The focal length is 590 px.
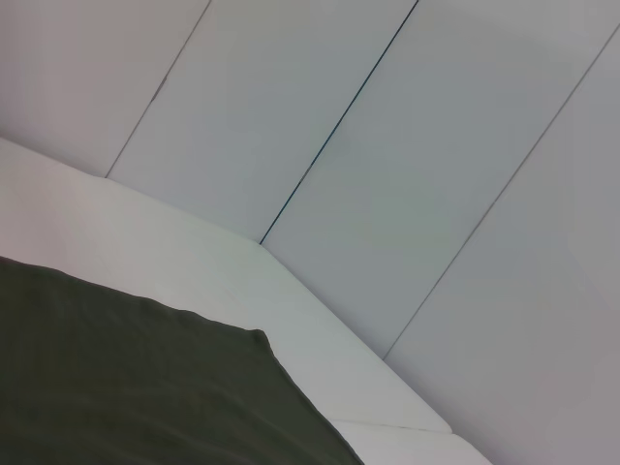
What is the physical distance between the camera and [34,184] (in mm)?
764

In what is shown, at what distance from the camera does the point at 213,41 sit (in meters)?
0.997

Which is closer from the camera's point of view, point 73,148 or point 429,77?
point 73,148

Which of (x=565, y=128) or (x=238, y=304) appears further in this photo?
(x=565, y=128)

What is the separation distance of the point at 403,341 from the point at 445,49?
1.858ft

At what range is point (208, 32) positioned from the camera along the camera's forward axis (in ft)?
3.231

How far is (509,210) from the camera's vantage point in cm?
99.8

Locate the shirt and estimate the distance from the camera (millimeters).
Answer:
[117, 388], 448 millimeters

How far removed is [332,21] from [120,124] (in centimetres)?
44.6

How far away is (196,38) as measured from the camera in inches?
38.43

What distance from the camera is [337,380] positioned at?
0.790 m

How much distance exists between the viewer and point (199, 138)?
1.073 metres

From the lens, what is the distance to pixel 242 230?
1.250 m

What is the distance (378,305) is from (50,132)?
62.8cm

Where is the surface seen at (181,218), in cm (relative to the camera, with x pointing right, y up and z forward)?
(-22.0, 3.3, 106.6)

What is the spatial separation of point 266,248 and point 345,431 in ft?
2.239

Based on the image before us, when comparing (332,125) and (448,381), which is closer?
(448,381)

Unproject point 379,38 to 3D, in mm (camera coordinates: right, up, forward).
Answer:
(154, 405, 1212)
